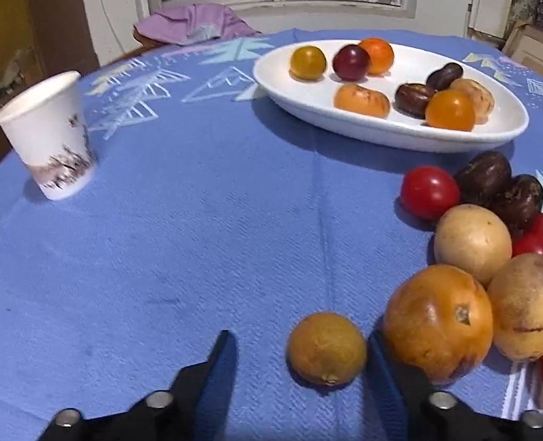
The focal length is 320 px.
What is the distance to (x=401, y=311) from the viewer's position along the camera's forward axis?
10.1 centimetres

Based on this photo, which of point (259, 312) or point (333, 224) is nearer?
point (259, 312)

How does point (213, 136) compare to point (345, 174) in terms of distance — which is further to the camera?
point (213, 136)

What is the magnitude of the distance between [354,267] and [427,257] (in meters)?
0.041

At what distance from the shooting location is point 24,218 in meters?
0.203

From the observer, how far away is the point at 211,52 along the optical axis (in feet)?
1.452

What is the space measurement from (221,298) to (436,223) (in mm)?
119

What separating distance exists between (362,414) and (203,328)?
0.076 meters

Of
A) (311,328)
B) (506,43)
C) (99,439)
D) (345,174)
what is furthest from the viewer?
(506,43)

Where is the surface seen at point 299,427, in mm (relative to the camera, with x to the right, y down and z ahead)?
(9, 75, 100)

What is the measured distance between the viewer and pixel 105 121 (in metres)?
0.313

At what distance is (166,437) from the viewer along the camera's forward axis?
6.2 centimetres

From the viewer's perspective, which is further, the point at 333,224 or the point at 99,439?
the point at 333,224

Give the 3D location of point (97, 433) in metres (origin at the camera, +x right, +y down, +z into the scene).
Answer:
(-0.047, 0.053, 0.060)

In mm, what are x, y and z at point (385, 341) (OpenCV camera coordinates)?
(39, 41, 100)

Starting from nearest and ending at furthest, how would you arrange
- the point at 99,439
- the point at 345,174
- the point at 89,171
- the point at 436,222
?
the point at 99,439
the point at 436,222
the point at 345,174
the point at 89,171

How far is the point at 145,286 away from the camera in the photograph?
152 millimetres

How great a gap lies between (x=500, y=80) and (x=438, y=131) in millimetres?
365

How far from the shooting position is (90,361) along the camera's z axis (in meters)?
0.122

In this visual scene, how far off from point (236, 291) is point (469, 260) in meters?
0.109

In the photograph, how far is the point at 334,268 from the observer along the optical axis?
152 mm

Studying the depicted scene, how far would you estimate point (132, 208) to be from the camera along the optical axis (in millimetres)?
197

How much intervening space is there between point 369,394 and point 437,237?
8.1 cm
